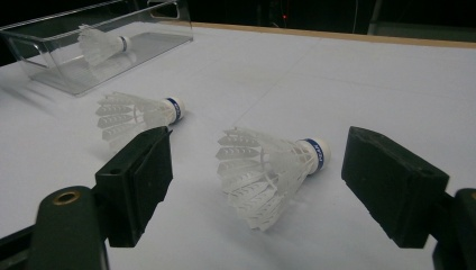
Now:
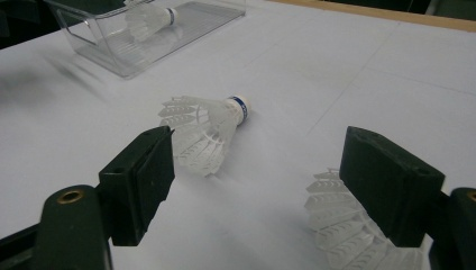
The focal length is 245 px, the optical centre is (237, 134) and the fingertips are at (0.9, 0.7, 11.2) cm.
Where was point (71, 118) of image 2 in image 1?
[18, 132]
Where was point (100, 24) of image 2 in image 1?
[50, 46]
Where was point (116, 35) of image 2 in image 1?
[71, 63]
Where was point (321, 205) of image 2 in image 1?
[232, 171]
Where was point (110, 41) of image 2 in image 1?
[64, 67]
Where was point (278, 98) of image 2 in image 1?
[213, 100]
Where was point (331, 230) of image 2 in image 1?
[242, 190]
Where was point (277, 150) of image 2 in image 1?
[206, 138]
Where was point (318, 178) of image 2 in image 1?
[222, 144]
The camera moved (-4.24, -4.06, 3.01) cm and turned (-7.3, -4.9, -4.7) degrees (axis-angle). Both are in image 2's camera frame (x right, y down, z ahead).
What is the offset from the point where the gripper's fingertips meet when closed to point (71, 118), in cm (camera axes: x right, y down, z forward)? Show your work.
In image 1: (18, 132)
Lens distortion: small
Without the rotation = (18, 132) rotated by (7.3, 4.9, 4.7) degrees = (53, 86)
Disparity in y = 86 − 118 = -32 px
Pixels from centre = 86 − 134 = -48 px
Depth = (focal length × move down − pixels from centre × move ahead) / disparity = (245 × (-4.06) − (-48) × 3.01) / (-32) = (-994.7 − (-144.48)) / (-32) = -850.22 / (-32) = 26.6 cm
Right of the camera ≈ -18.3 cm
Down from the camera ≈ -1.8 cm
Offset = (right, down, depth) − fingertips = (-18.3, -1.8, 26.6) − (0.9, 0.7, 11.2) = (-19.2, -2.5, 15.4) cm
Between the fingers? no
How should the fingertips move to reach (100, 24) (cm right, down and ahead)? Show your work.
In image 1: (50, 46)
Lens distortion: small
Without the rotation = (50, 46) rotated by (7.3, 4.9, 4.7) degrees = (81, 1)
Disparity in y = 1 − 24 = -23 px
Pixels from centre = 1 − 134 = -133 px
Depth = (focal length × move down − pixels from centre × move ahead) / disparity = (245 × (-4.06) − (-133) × 3.01) / (-23) = (-994.7 − (-400.33)) / (-23) = -594.37 / (-23) = 25.8 cm
Right of the camera ≈ -14.6 cm
Down from the camera ≈ -11.8 cm
Offset = (right, down, depth) − fingertips = (-14.6, -11.8, 25.8) − (0.9, 0.7, 11.2) = (-15.5, -12.5, 14.6) cm
Between the fingers? no
